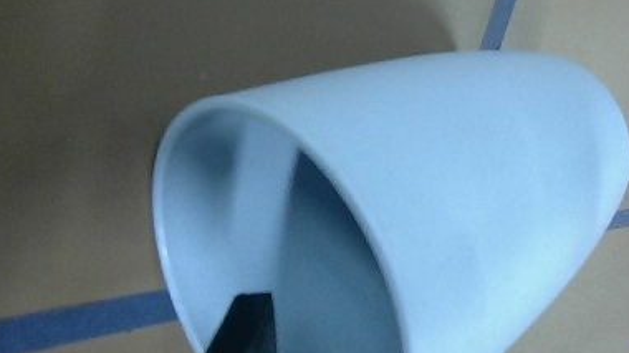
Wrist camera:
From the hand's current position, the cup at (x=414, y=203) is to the left.
